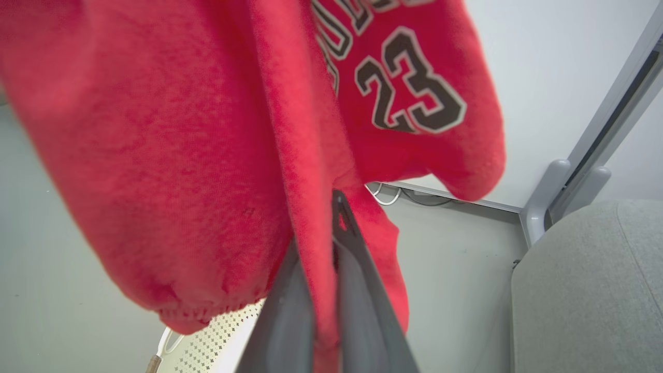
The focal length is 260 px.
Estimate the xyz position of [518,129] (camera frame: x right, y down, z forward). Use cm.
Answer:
(41.4, -12.0, 54.1)

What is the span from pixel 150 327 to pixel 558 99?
0.97 meters

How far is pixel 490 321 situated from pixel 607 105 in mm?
486

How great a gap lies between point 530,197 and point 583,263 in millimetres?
388

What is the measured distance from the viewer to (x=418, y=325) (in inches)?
20.37

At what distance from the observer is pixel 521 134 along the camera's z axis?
54.5 cm

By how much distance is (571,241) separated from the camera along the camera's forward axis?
33.5 centimetres

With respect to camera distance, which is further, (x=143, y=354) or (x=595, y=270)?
(x=143, y=354)

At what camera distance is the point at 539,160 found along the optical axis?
0.56m

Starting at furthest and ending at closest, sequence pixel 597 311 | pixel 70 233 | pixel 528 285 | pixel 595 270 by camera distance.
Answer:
1. pixel 70 233
2. pixel 528 285
3. pixel 595 270
4. pixel 597 311

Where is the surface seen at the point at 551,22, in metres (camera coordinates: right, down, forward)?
(0.386, -0.281, 0.414)

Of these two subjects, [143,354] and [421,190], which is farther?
[421,190]

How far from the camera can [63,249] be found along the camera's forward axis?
689 millimetres

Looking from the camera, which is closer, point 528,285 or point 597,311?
point 597,311

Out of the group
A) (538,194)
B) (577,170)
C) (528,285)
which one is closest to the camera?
(528,285)

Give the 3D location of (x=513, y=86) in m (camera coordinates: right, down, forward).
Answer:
(0.371, -0.197, 0.498)

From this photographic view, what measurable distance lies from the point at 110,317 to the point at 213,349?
0.965ft

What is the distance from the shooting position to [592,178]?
0.53 m

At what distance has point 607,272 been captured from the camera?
26.3cm

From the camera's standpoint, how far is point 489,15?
0.44 meters

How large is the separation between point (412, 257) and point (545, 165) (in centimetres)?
37.6

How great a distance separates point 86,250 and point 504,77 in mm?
1130

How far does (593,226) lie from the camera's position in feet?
1.04
